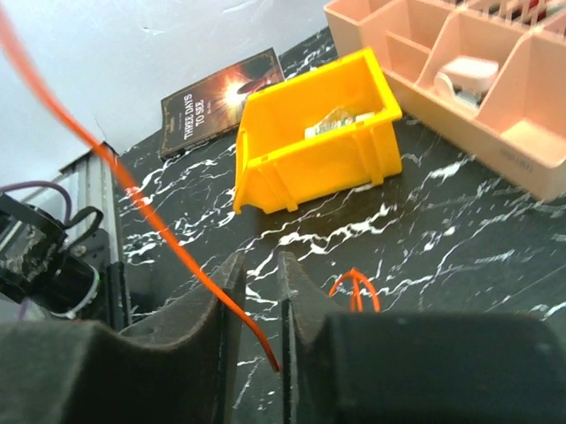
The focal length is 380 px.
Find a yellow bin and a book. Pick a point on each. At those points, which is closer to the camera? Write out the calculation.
Yellow bin: at (295, 168), depth ≈ 35.4 cm
Book: at (202, 110), depth ≈ 58.9 cm
Comparison: 35.4 < 58.9
Answer: yellow bin
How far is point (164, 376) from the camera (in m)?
0.05
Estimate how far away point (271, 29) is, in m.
0.64
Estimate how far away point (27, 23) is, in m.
0.52
